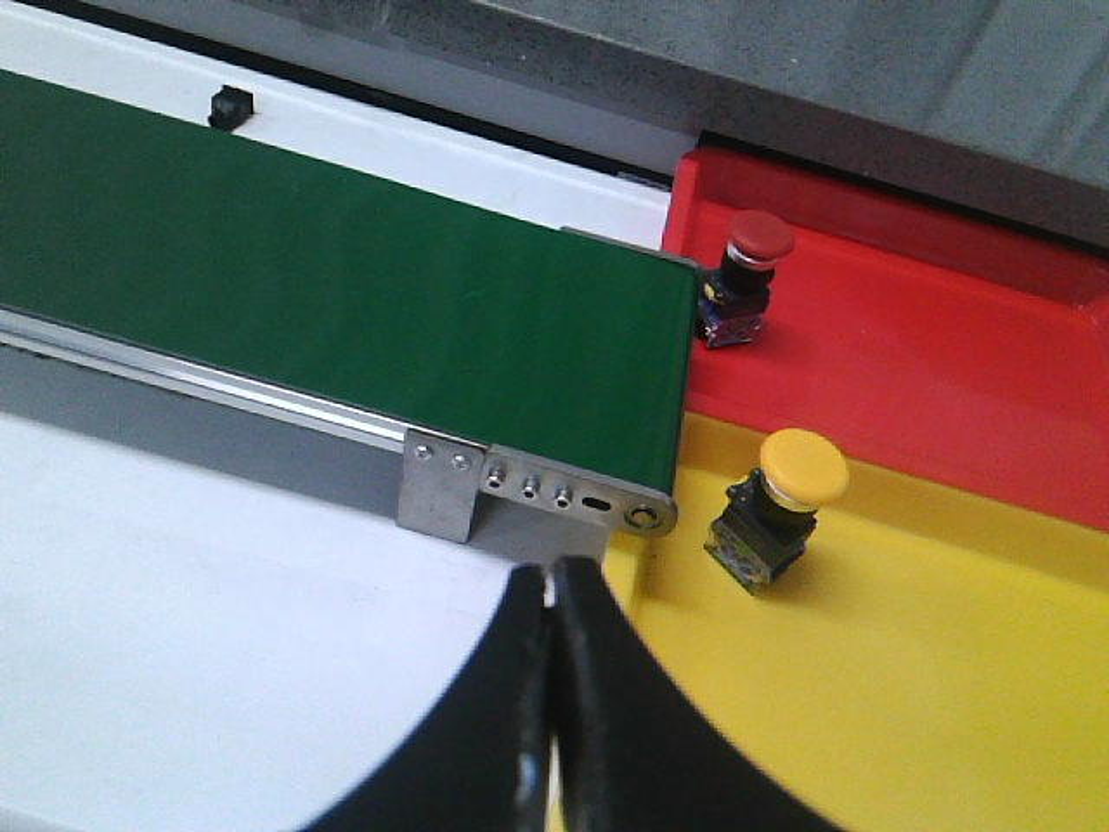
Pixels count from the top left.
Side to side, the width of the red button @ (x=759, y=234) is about 3 cm.
